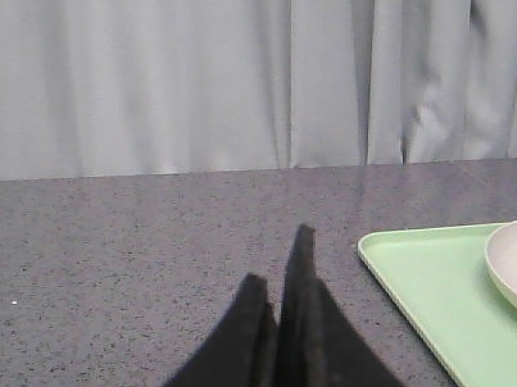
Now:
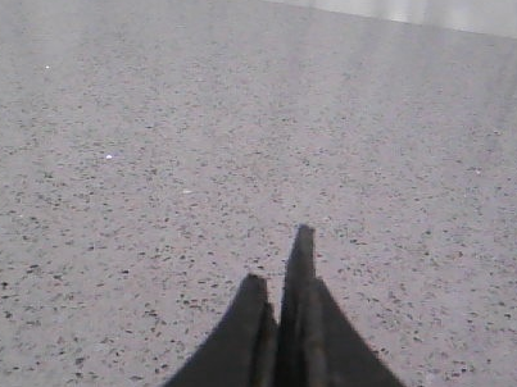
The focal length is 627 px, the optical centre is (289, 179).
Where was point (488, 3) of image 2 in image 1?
[244, 143]
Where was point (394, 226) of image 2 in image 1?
out of view
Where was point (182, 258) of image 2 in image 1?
out of view
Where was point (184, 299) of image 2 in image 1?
out of view
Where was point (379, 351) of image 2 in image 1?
out of view
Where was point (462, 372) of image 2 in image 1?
out of view
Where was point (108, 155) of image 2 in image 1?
out of view
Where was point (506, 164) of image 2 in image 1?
hidden
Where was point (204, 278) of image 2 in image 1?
out of view
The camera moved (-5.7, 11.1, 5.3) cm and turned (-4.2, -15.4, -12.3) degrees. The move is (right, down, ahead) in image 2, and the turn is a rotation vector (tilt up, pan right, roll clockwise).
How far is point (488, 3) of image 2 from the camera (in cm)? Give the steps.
Same point in image 1: (244, 143)
Lens distortion: small
With the camera's turn undone = (244, 143) rotated by (4.2, 15.4, 12.3) degrees = (427, 105)
Shift in y = 105 - 3 = 102 px
Pixels from centre = 105 - 179 = -74 px
Depth = (focal length * move down - pixels from centre * move ahead) / shift = (627 * 11.1 - (-74) * 5.3) / 102 = (6959.7 - (-392.2)) / 102 = 7351.9 / 102 = 72.1 cm
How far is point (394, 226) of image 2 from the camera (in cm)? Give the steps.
Same point in image 1: out of view, so can't triangulate
Depth ≈ 30.4 cm
